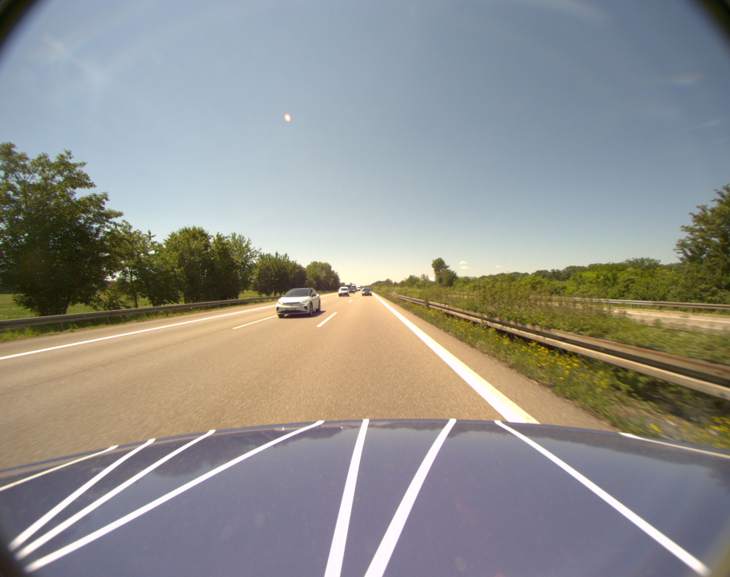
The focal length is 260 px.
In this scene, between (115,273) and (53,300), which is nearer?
(53,300)

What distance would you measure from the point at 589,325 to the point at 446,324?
16.3 ft

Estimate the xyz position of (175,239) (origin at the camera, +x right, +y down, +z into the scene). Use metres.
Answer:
(-18.56, -5.03, 24.90)

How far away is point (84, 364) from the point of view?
248 inches

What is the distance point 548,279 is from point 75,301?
49158 millimetres

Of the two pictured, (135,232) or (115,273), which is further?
(135,232)

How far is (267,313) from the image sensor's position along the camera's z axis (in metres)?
18.1

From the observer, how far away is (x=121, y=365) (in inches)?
238

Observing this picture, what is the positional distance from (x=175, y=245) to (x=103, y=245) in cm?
757

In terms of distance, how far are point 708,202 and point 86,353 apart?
122 ft

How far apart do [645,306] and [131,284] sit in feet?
147

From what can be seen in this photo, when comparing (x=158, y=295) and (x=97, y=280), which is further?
(x=158, y=295)

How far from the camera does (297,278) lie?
202 feet

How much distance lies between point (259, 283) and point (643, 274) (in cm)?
5189

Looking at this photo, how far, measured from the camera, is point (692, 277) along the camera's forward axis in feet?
66.7

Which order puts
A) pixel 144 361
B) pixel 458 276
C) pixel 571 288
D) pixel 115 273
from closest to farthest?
pixel 144 361, pixel 115 273, pixel 571 288, pixel 458 276

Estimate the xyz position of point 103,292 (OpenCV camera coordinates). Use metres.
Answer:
(-19.40, 0.12, 18.90)

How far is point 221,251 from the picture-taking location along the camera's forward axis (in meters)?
29.8

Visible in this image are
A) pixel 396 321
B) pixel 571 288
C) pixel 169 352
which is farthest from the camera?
pixel 571 288

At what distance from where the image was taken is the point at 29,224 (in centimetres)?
1361

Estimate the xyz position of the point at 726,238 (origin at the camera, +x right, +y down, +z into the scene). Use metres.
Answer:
(26.47, -3.86, 18.83)

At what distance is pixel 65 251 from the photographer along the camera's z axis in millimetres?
14636

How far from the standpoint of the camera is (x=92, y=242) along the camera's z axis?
1594cm
